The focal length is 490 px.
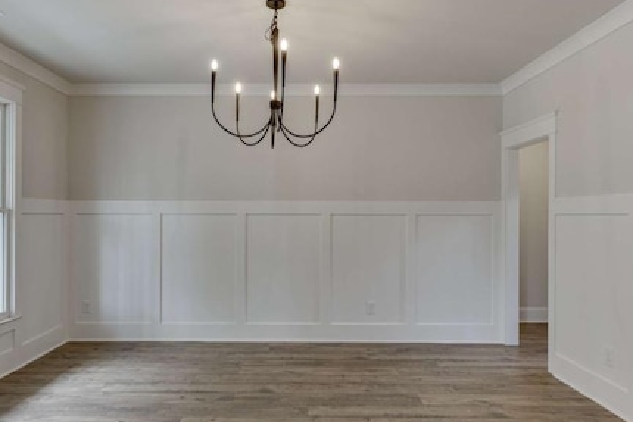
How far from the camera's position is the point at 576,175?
3785mm

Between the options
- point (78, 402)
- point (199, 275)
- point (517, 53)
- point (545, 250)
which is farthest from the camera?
point (545, 250)

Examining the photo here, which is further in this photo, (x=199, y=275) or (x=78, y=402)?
(x=199, y=275)

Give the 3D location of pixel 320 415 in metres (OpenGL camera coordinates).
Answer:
(0.02, -1.29, -3.10)

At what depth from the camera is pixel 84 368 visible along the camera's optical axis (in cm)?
387

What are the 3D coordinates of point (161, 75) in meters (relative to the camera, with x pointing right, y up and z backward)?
(-1.44, 1.25, -4.44)

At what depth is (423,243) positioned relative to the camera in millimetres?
5022

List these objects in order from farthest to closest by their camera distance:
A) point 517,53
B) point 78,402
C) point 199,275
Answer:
point 199,275 → point 517,53 → point 78,402

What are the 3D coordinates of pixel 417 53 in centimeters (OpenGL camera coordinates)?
(78, 125, -400)

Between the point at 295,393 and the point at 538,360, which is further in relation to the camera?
the point at 538,360

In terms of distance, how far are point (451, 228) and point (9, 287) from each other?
4044 mm

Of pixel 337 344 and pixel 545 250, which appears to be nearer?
pixel 337 344

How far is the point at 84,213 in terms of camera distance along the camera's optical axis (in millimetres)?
4743

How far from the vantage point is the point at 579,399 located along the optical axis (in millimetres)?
3572

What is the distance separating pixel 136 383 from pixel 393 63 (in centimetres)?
331

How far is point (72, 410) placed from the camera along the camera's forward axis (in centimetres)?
301

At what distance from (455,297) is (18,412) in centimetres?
389

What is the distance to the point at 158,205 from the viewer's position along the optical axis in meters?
4.80

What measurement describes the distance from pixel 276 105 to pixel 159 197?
2.45 meters

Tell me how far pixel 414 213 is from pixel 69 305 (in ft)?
11.7

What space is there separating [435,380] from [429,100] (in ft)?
8.79

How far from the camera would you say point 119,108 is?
4.78 meters

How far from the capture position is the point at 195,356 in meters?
4.28
